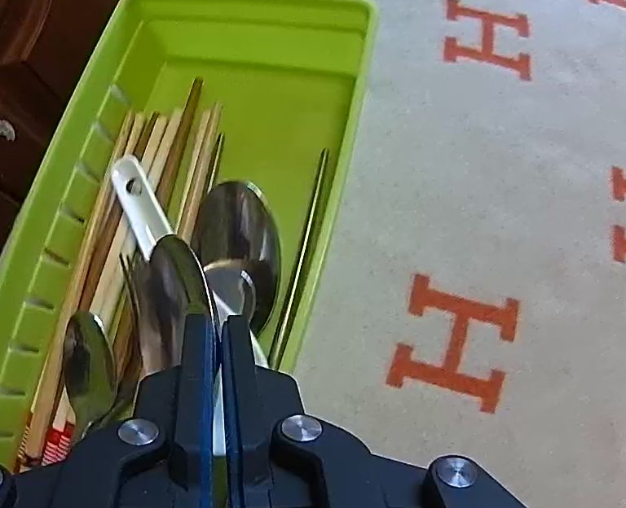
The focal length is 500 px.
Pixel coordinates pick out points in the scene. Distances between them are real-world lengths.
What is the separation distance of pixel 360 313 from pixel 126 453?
13.2 cm

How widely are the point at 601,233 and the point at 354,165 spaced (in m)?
0.116

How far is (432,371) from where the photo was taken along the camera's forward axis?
0.608 ft

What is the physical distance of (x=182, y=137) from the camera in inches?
8.57

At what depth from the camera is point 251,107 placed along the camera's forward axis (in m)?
0.223

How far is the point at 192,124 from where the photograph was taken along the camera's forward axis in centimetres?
22.2

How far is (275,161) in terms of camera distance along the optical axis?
214mm

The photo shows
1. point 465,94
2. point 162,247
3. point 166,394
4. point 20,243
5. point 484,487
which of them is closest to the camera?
point 484,487

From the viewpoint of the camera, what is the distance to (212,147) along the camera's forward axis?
216mm

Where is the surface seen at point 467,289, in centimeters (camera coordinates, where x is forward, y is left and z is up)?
(19.3, -6.2, -1.5)

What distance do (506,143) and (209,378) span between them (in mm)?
171

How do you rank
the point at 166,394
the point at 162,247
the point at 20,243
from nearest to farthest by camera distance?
the point at 166,394
the point at 162,247
the point at 20,243

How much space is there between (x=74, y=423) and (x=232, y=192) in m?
0.116

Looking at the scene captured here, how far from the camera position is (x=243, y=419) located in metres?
0.085

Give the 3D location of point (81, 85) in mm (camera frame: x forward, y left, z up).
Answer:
(184, 95, 71)

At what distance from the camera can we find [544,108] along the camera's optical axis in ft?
0.695

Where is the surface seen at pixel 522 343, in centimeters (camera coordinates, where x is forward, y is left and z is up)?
(18.5, -8.4, -3.6)

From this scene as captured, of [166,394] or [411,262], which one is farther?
[411,262]

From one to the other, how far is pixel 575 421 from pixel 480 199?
100 millimetres

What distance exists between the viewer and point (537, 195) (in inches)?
7.90

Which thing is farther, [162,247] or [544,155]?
[544,155]

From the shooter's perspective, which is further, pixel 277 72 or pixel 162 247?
pixel 277 72

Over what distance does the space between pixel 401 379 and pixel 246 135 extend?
12.4 centimetres
